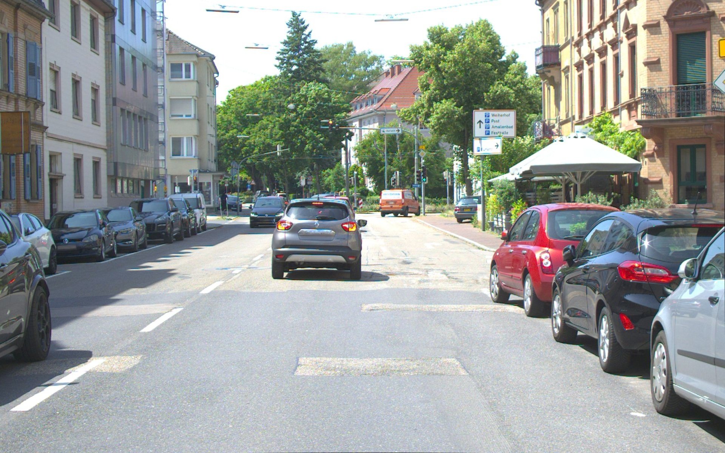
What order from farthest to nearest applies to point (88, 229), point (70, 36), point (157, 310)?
point (70, 36) > point (88, 229) > point (157, 310)

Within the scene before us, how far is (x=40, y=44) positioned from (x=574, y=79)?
26414mm

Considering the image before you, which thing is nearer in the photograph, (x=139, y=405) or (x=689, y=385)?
(x=689, y=385)

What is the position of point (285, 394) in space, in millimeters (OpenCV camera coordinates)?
(-591, 1352, 10213)

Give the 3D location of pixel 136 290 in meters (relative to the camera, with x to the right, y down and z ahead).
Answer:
(-3.87, 1.18, 22.46)

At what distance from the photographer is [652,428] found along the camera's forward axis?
882cm

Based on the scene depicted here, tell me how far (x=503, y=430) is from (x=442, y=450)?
87 cm

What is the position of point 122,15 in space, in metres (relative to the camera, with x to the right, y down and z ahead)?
(-10.45, -9.01, 56.84)

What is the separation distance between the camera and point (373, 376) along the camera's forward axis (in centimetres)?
1137

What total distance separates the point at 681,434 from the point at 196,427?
3259 mm

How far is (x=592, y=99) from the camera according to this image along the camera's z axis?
178 feet

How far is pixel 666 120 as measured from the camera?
39321 mm

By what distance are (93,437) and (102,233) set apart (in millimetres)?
26818

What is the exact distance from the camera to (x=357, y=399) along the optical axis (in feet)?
33.0

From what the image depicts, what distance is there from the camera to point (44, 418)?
904 centimetres

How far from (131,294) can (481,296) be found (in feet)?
18.8

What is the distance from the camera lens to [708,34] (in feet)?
131

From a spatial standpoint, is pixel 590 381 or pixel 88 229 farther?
pixel 88 229

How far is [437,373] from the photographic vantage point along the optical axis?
11.4 meters

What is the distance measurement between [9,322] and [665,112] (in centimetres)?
3172

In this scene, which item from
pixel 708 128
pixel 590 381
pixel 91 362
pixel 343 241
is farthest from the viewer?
pixel 708 128

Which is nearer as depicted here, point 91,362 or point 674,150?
point 91,362

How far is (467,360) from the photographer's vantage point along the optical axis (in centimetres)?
1259
